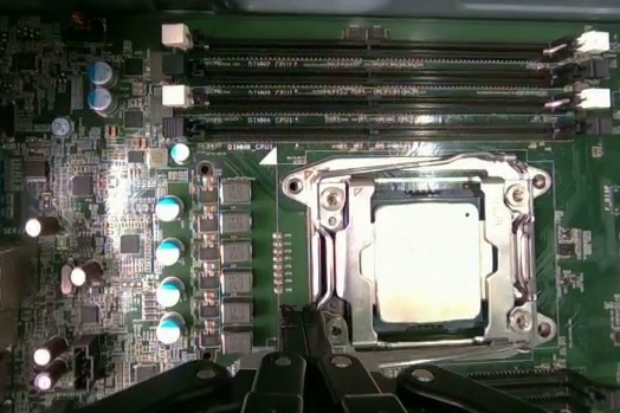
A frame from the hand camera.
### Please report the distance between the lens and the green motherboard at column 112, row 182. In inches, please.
6.6 inches

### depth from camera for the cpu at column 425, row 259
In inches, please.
6.6 inches

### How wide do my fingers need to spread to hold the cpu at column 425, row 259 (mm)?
39 millimetres

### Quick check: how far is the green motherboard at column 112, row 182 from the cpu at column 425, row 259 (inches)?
4.5 inches

